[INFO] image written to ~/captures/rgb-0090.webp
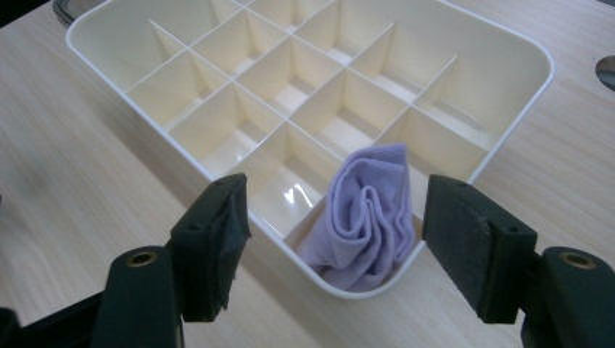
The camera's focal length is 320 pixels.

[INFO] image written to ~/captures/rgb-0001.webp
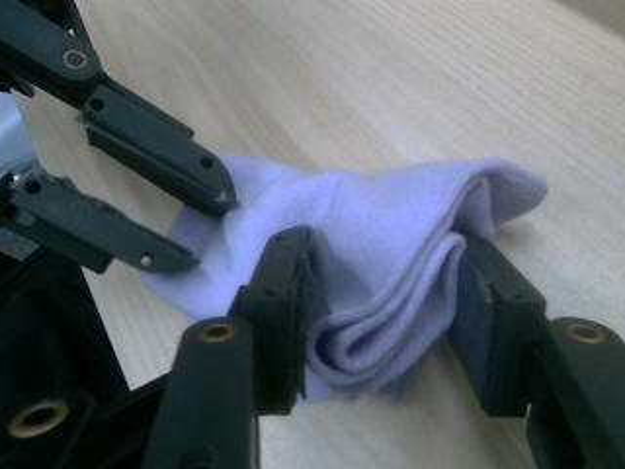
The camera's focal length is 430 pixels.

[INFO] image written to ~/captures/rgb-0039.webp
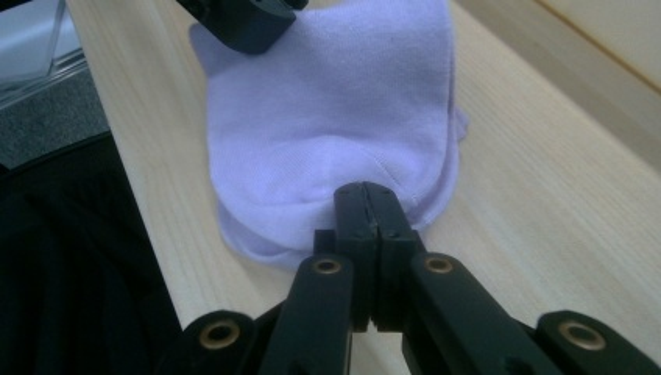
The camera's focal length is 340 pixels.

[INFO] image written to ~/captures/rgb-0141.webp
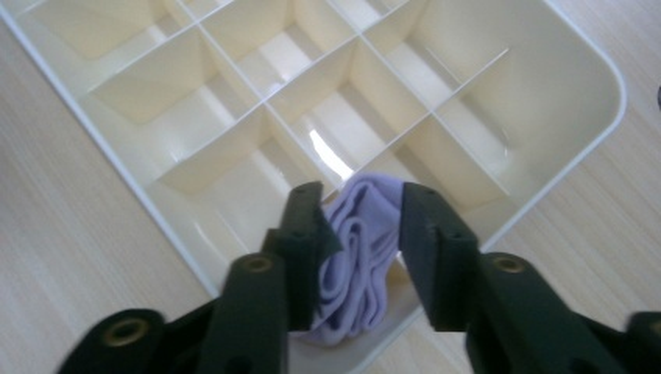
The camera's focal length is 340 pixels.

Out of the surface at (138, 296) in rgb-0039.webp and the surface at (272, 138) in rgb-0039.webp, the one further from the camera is the surface at (138, 296) in rgb-0039.webp.
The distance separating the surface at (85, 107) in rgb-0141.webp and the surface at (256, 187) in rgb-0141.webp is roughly 9.5 centimetres.
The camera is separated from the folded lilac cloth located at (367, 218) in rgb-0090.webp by 15.3 centimetres.
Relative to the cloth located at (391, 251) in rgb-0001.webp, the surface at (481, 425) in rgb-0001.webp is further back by 2.1 centimetres.
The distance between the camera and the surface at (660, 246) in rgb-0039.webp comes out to 11.6 centimetres.
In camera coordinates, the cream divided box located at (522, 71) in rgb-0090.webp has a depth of 20.3 centimetres.
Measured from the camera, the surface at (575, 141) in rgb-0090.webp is 24.1 centimetres away.
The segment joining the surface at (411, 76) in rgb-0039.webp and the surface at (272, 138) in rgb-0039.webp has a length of 4.6 centimetres.
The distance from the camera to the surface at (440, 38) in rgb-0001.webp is 13.6 centimetres.
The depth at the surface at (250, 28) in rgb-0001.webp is 16.7 centimetres.
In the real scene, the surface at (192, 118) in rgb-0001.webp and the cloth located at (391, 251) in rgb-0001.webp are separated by 11.5 centimetres, point to point.
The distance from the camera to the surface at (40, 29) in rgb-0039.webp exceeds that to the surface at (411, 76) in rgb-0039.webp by 88.2 centimetres.
